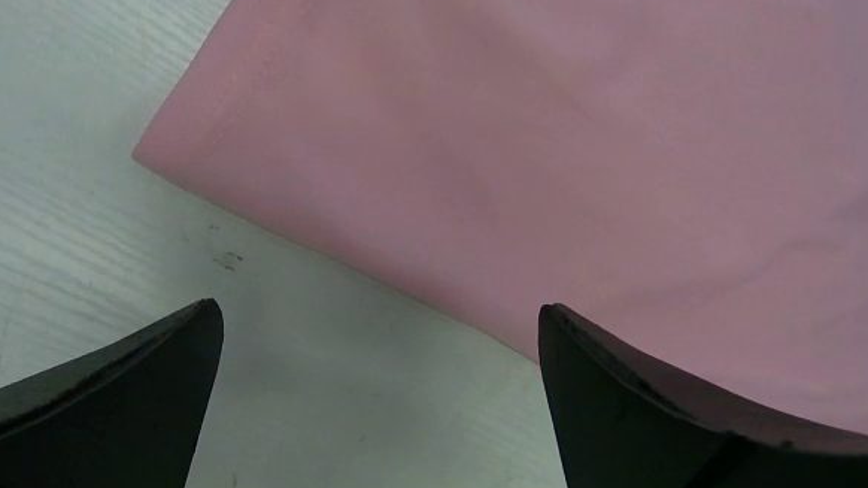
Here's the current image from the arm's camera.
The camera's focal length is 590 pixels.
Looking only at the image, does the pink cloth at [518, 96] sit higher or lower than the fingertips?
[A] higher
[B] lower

A

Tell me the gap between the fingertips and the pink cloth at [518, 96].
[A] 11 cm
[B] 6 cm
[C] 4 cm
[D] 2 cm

A

